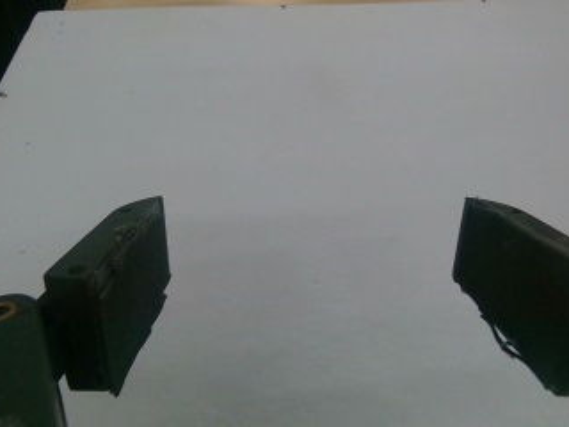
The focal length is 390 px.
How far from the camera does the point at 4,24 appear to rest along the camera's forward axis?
1.020m

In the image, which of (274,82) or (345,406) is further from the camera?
(274,82)

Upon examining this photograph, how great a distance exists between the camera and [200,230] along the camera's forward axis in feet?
0.577

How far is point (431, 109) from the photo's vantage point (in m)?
0.254

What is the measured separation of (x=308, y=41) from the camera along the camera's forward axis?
304mm

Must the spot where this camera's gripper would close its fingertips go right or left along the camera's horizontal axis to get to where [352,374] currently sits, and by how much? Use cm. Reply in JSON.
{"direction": "right", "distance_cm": 1.8}

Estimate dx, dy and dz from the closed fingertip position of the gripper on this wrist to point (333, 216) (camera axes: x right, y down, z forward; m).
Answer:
(0.017, -0.001, 0.076)

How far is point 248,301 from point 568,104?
262mm

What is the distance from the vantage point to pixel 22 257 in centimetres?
16.1

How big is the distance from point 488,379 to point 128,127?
214 mm

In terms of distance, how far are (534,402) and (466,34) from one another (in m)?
0.300

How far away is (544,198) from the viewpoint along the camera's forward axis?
0.206m

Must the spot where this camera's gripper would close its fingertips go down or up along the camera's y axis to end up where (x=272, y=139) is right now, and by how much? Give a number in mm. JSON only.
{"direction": "up", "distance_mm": 44}

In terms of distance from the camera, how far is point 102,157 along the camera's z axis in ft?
0.667

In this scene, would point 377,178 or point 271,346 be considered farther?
point 377,178

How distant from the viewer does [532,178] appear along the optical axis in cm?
21.6

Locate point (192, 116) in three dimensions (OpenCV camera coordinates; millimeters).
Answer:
(-56, -59, 232)

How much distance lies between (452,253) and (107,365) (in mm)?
155

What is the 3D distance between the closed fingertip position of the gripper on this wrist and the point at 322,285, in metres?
0.058

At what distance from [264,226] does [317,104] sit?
0.108m

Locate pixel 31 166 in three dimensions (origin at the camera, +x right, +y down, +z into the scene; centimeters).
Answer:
(-13.2, -2.5, 19.6)

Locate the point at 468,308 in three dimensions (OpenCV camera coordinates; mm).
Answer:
(75, 39, 160)

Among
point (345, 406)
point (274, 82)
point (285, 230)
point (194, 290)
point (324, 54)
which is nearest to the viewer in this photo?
point (345, 406)

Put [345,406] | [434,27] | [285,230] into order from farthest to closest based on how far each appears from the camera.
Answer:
1. [434,27]
2. [285,230]
3. [345,406]

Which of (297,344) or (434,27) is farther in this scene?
(434,27)

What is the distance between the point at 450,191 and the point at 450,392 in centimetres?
10.4

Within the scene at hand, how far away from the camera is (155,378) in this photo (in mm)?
133
